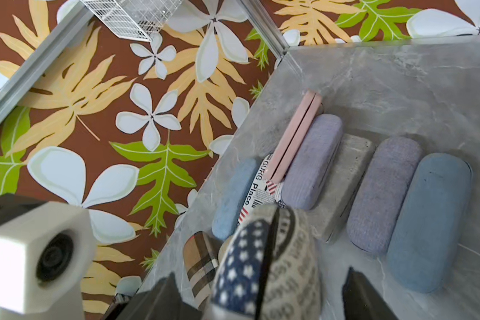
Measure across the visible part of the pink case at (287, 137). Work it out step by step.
True size: about 16.1 cm
Edge pixels: (265, 179), (312, 91)
Size in the image = sqrt((312 - 265)^2 + (179 - 91)^2) = 100 px
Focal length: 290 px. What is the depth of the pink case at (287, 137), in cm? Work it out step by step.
Depth = focal length * true size / size in the image = 290 * 16.1 / 100 = 46.7 cm
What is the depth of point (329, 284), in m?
0.399
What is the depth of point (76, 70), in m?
0.552
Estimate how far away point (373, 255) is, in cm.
38.5
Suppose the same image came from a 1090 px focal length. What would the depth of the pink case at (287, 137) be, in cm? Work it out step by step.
Depth = focal length * true size / size in the image = 1090 * 16.1 / 100 = 175.5 cm
